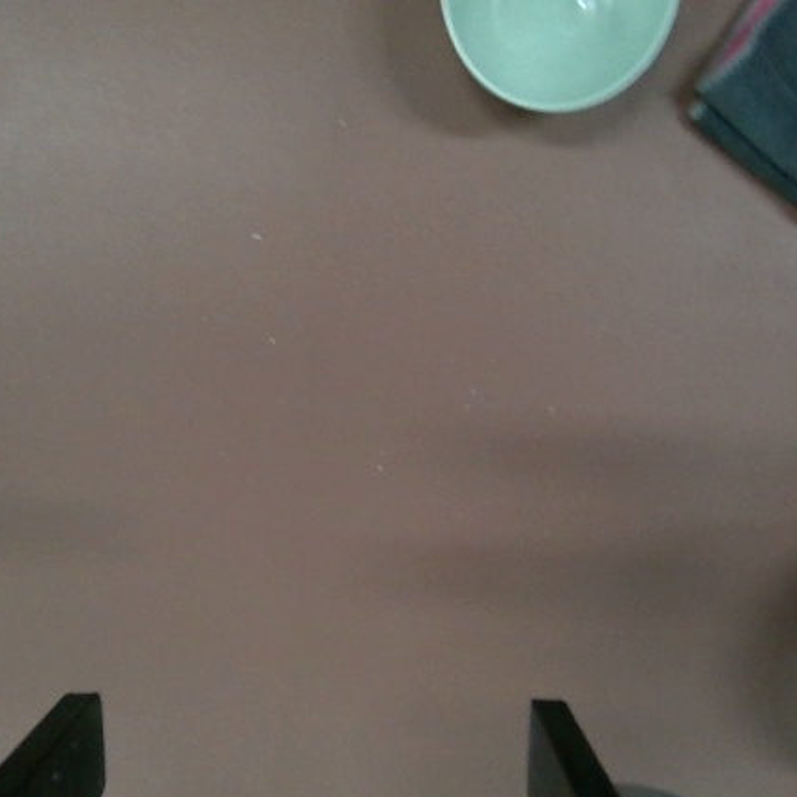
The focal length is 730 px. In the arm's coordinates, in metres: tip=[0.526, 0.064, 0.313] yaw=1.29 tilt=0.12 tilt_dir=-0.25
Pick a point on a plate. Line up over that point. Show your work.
Plate: at (541, 55)
Spot straight below the gripper: (345, 431)
Error right in the image ≈ 0.116 m
Error up in the image ≈ 0.220 m
Image right, in the arm's axes = (cos(yaw), sin(yaw)) = (cos(1.29), sin(1.29)) = (0.277, 0.961)
Image up, in the arm's axes = (-sin(yaw), cos(yaw)) = (-0.961, 0.277)
Move = error right × image right + error up × image up = 0.116 × (0.277, 0.961) + 0.220 × (-0.961, 0.277) = (-0.179, 0.172) m
Target = tip + move = (0.526, 0.064) + (-0.179, 0.172) = (0.347, 0.236) m
Distance to move = √((-0.179)² + 0.172²) = 0.248 m
Lined up before moving (within 0.02 m)? 0.248 ≥ 0.02, so no
